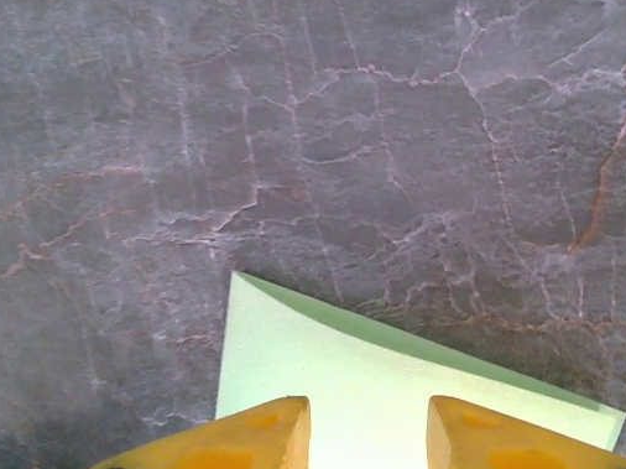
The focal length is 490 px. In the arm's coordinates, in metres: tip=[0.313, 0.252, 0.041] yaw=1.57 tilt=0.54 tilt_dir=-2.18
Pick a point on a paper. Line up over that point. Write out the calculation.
Paper: at (368, 374)
Spot straight below the gripper: (412, 373)
Gap right in the image: about -0.011 m
Gap up in the image: about -0.003 m
Image right, in the arm's axes = (cos(yaw), sin(yaw)) = (cos(1.57), sin(1.57)) = (0.001, 1.000)
Image up, in the arm's axes = (-sin(yaw), cos(yaw)) = (-1.000, 0.001)
Move = gap right * image right + gap up * image up = -0.011 * (0.001, 1.000) + (-0.003) * (-1.000, 0.001) = (0.003, -0.011) m
Target = tip + move = (0.313, 0.252) + (0.003, -0.011) = (0.316, 0.241) m
Length of the move = sqrt(0.003^2 + (-0.011)^2) = 0.011 m
Lined up to begin with (within 0.02 m)? 0.011 < 0.02, so yes
